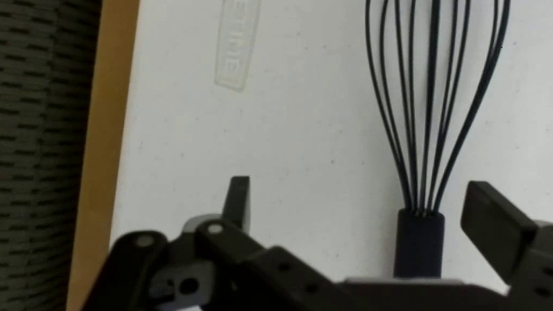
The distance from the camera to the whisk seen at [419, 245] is 19 cm.
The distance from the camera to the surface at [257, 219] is 22 cm.
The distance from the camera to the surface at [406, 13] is 20 cm.
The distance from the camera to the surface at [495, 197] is 14 cm.
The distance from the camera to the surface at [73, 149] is 31 cm.
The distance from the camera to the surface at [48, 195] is 30 cm.
